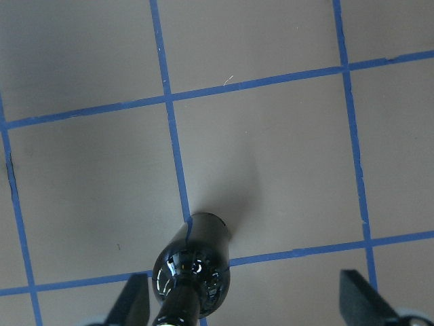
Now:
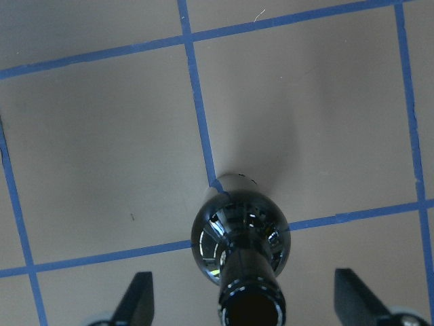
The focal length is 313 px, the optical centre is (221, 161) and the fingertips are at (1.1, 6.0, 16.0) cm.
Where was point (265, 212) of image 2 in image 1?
[210, 258]
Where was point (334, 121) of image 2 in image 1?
[291, 169]
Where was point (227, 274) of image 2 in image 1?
[161, 310]
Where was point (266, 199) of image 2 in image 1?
[213, 247]
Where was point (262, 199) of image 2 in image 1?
[210, 247]
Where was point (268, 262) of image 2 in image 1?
[198, 301]
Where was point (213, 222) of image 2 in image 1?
[169, 263]
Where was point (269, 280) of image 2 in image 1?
[187, 318]
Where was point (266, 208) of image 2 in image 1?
[211, 255]
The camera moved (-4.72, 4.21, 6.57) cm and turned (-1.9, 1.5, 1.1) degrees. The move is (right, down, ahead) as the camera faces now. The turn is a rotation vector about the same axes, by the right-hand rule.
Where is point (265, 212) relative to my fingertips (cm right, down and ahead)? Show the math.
Match in image 1: (210, 258)
Lens distortion: small
Corrected for the turn = (210, 258) rotated by (1.9, -1.5, -1.1) degrees = (204, 247)
Disparity in x = 204 - 265 = -61 px
Pixels from centre = 204 - 221 = -17 px
Depth = (focal length · move right - pixels from centre · move ahead) / disparity = (313 · (-4.72) - (-17) · 6.57) / (-61) = (-1477.36 - (-111.69)) / (-61) = -1365.67 / (-61) = 22.4 cm
Right of the camera = (x - centre x) · depth / focal length = (265 - 221) · 22.4 / 313 = 3.1 cm
Down from the camera = (y - centre y) · depth / focal length = (212 - 161) · 22.4 / 313 = 3.6 cm
Offset = (right, down, depth) - fingertips = (3.1, 3.6, 22.4) - (1.1, 6.0, 16.0) = (2.0, -2.4, 6.4) cm
Would the fingertips close on that exact spot? no
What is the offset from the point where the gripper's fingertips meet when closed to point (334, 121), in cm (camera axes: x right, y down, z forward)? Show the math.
Match in image 1: (291, 169)
Lens distortion: small
Corrected for the turn = (291, 169) rotated by (1.9, -1.5, -1.1) degrees = (282, 157)
Disparity in x = 282 - 334 = -52 px
Pixels from centre = 282 - 221 = 61 px
Depth = (focal length · move right - pixels from centre · move ahead) / disparity = (313 · (-4.72) - 61 · 6.57) / (-52) = (-1477.36 - 400.77) / (-52) = -1878.13 / (-52) = 36.1 cm
Right of the camera = (x - centre x) · depth / focal length = (334 - 221) · 36.1 / 313 = 13.0 cm
Down from the camera = (y - centre y) · depth / focal length = (121 - 161) · 36.1 / 313 = -4.6 cm
Offset = (right, down, depth) - fingertips = (13.0, -4.6, 36.1) - (1.1, 6.0, 16.0) = (11.9, -10.6, 20.1) cm
Would the fingertips close on that exact spot? no
